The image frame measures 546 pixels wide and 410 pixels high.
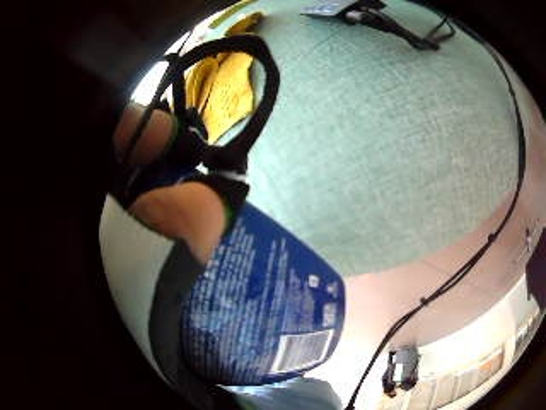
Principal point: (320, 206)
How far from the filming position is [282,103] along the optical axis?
99mm

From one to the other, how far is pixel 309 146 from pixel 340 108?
0.131 ft

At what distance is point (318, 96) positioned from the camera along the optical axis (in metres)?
0.089

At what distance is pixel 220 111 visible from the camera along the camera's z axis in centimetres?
11.5

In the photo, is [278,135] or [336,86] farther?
[278,135]

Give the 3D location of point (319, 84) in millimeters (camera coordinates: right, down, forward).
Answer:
(0, -98, 84)

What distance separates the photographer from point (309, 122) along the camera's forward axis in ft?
0.328

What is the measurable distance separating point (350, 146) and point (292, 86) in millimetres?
74

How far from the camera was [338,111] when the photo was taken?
0.091m

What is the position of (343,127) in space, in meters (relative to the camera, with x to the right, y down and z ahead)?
(0.018, -0.061, 0.096)

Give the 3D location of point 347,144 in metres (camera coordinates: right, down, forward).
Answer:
(0.021, -0.048, 0.100)

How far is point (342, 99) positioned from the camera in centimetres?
8.6

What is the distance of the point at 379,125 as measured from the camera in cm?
8.5

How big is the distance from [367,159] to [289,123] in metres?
0.073

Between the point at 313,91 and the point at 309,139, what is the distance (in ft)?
0.139

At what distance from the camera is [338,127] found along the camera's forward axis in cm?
9.6

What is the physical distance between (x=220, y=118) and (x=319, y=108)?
0.417ft

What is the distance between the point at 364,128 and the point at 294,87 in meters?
0.070

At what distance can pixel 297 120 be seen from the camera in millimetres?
102
